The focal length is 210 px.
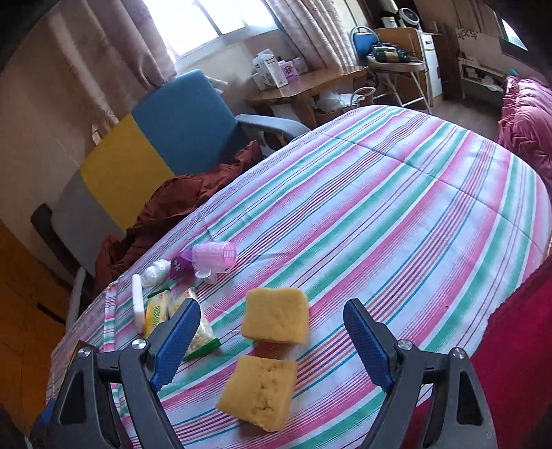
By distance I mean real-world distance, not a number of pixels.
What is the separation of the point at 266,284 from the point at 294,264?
0.143 feet

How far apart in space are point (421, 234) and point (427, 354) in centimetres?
18.9

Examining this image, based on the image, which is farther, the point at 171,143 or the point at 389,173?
the point at 171,143

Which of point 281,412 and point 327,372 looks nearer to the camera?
point 281,412

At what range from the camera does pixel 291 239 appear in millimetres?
289

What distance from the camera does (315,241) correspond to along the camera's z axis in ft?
0.879

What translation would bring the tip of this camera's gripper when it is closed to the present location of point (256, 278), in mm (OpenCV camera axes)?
(-21, 12, 145)

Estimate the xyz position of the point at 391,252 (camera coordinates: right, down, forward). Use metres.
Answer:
(0.134, 0.013, 0.210)

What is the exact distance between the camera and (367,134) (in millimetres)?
367

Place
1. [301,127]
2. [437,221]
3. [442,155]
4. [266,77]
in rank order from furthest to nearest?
[266,77] → [301,127] → [442,155] → [437,221]

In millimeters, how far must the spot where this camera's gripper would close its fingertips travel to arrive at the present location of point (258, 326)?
77

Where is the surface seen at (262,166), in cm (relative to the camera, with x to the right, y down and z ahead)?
(-2.1, -16.4, 44.7)

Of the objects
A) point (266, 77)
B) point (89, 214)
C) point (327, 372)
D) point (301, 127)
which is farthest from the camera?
point (266, 77)

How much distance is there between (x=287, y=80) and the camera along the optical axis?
90.4cm

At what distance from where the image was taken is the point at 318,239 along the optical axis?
0.268 meters

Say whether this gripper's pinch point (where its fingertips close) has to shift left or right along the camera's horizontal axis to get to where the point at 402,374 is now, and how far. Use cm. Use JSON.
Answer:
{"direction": "right", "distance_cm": 4.3}

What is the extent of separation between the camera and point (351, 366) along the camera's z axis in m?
0.158

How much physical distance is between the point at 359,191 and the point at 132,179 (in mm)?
919

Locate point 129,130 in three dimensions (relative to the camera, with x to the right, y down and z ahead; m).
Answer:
(-0.628, -0.493, 0.690)

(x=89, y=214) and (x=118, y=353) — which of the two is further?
(x=89, y=214)

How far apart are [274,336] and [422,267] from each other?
16.6cm

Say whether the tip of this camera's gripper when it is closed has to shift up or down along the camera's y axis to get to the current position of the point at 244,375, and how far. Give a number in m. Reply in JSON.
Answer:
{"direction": "down", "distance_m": 0.086}

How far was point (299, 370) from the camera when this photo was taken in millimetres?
177

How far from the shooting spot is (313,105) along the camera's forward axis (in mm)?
856

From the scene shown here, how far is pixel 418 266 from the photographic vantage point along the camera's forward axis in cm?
18.4

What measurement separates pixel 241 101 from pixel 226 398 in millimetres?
1336

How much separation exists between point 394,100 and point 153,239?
1.706 m
